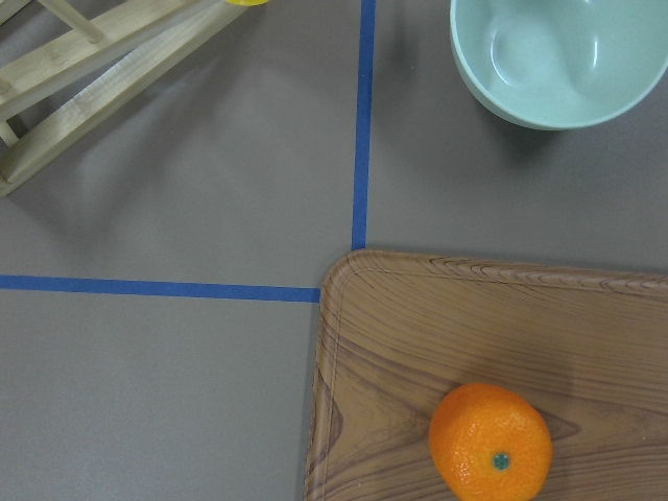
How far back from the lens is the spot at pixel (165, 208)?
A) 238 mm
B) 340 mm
B)
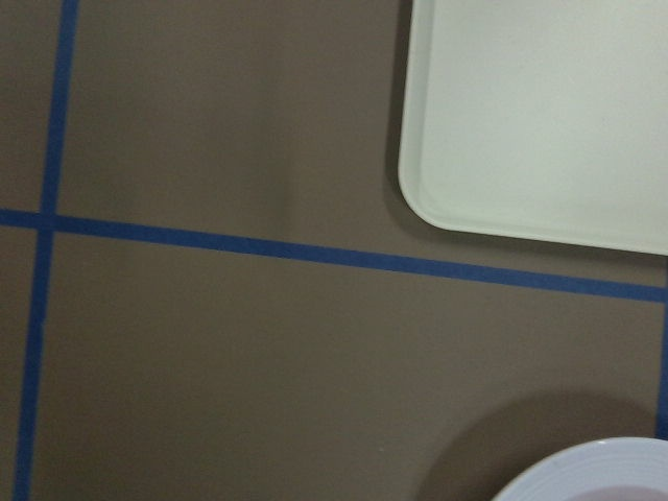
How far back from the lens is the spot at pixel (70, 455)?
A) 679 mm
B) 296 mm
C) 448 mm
B)
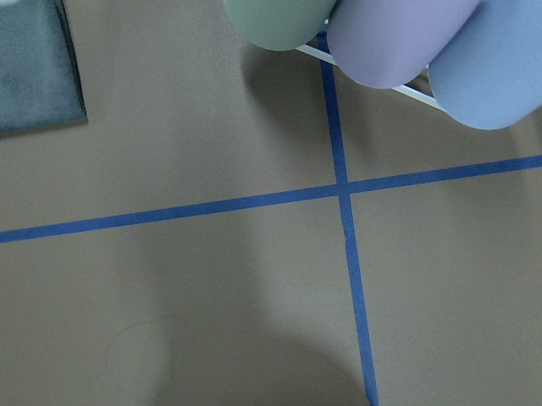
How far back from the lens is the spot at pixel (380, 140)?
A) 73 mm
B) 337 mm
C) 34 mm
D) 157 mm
B)
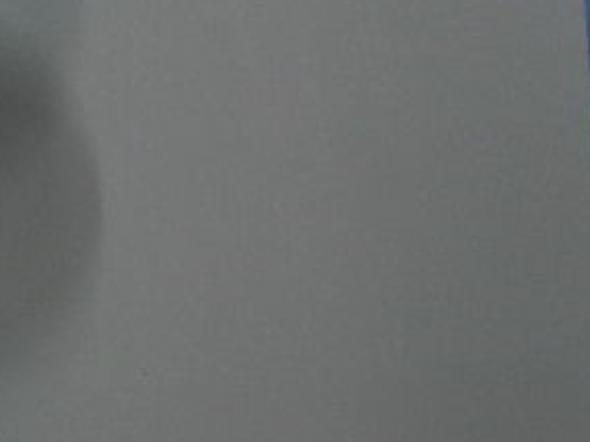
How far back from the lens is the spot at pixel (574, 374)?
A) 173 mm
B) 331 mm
B)
